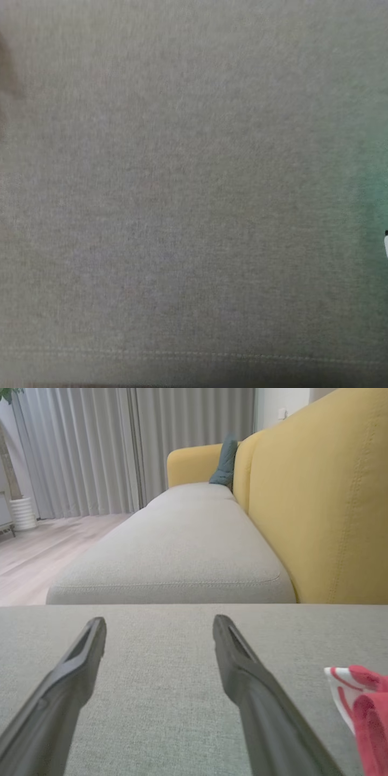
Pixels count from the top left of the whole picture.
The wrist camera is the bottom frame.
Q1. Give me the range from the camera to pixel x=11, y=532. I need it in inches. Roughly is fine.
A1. 118

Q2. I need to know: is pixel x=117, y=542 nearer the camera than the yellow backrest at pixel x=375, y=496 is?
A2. no

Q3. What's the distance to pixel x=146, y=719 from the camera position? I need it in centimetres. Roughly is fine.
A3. 19

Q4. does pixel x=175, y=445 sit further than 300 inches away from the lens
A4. no

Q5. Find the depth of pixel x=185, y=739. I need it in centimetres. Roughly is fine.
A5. 17

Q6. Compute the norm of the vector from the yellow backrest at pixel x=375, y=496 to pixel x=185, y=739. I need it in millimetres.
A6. 425

